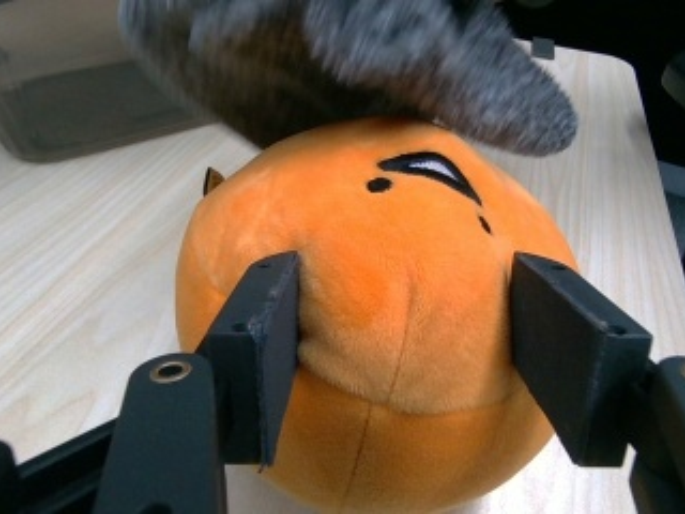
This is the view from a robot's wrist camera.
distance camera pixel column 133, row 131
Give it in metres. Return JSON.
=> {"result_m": 0.293}
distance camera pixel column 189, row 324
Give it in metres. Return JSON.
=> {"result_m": 0.109}
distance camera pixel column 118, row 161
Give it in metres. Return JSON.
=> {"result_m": 0.286}
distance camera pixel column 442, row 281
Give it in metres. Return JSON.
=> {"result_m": 0.086}
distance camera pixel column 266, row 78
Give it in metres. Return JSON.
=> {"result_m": 0.147}
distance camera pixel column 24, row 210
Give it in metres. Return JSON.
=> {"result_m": 0.251}
